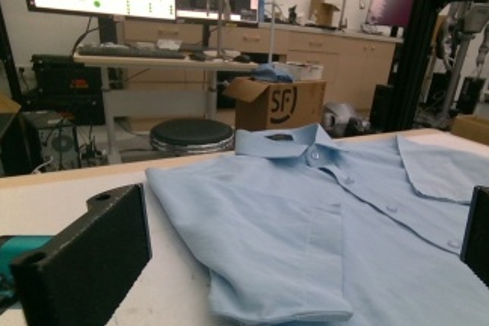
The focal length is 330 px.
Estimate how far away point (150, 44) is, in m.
1.74
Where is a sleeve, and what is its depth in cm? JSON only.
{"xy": [264, 239], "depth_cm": 27.0}
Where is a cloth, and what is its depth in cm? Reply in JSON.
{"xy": [316, 227], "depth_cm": 29.3}
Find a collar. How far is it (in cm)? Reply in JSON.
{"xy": [255, 144], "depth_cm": 44.9}
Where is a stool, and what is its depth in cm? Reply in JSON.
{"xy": [187, 136], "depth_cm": 119.6}
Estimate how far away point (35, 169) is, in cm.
133.9
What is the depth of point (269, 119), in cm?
185.5
